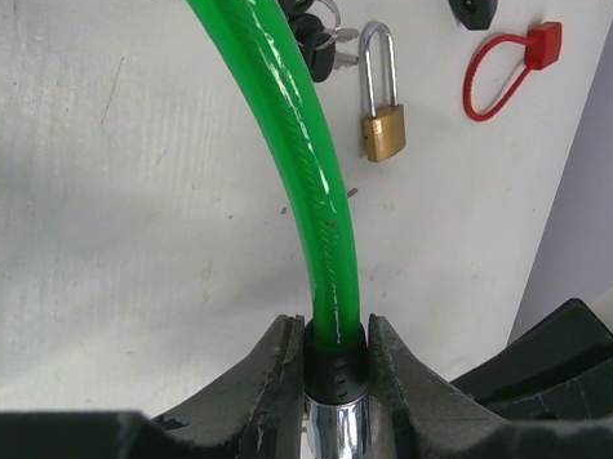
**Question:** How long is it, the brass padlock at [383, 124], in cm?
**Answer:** 7.3

